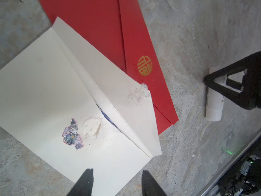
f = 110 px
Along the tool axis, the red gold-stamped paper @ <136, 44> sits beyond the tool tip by 0.118 m.
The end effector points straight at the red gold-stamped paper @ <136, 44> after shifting 0.029 m right and 0.091 m up.
